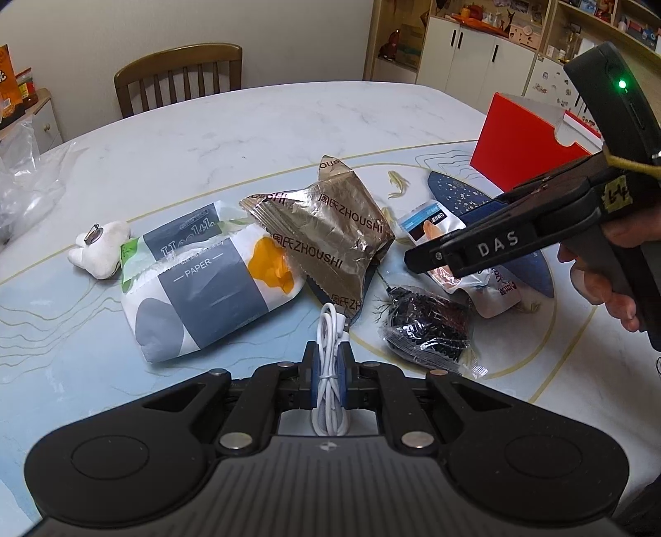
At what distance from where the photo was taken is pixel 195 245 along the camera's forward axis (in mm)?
157

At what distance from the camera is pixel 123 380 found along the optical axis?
14.9 centimetres

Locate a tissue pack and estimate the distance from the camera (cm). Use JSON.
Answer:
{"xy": [206, 284], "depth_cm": 15.3}

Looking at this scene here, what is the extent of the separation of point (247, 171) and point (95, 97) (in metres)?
0.957

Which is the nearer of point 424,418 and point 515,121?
point 424,418

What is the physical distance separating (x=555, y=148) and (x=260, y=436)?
35.8cm

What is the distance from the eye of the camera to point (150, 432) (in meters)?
0.054

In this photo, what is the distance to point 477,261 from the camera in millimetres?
140

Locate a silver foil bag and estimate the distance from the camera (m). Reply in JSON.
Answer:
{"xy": [330, 231], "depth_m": 0.176}

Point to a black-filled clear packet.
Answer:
(429, 326)

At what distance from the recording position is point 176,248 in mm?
156

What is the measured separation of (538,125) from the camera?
0.815 ft

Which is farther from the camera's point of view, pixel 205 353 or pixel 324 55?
pixel 324 55

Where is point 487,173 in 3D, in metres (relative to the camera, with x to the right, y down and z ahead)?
(0.203, -0.129, 0.339)

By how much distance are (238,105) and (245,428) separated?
0.481 meters

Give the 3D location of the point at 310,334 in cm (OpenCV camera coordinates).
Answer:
(-1.0, 3.6, 18.5)

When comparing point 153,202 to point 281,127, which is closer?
point 153,202

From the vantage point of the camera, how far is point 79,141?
1.127ft

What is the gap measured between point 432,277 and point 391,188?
11.7 centimetres

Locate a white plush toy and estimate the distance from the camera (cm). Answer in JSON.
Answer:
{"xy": [101, 247], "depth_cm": 18.2}

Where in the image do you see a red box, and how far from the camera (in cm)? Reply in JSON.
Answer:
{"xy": [520, 144], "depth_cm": 28.0}

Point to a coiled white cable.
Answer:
(329, 355)

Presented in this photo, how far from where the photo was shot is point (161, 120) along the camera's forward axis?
0.377 meters
